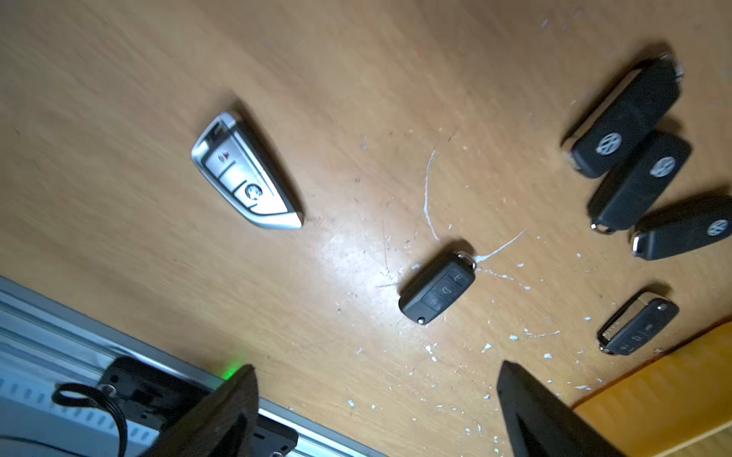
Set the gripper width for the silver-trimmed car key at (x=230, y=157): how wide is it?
about 0.039 m
